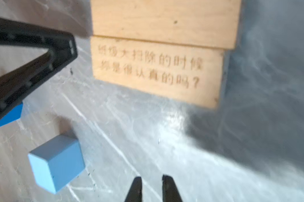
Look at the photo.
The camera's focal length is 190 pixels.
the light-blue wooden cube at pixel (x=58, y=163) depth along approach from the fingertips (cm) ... 5.0
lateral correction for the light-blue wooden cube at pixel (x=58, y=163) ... left
